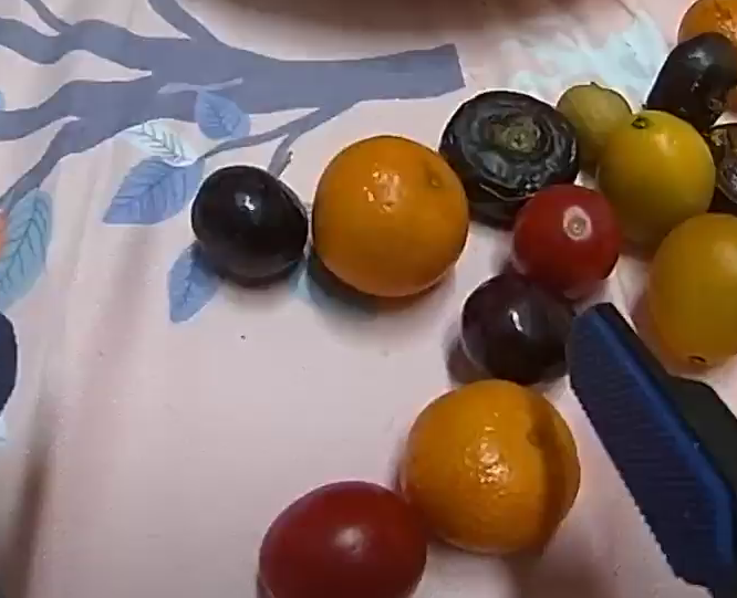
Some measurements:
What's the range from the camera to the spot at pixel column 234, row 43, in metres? Maybe 0.229 m.
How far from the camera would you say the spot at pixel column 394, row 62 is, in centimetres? Looks like 22.8 cm.
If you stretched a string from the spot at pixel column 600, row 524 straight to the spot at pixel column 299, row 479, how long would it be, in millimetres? Approximately 71 mm.
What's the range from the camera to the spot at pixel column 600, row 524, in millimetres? I'd estimate 150 mm.
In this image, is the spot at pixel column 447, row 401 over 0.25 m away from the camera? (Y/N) N
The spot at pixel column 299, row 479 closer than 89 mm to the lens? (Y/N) N
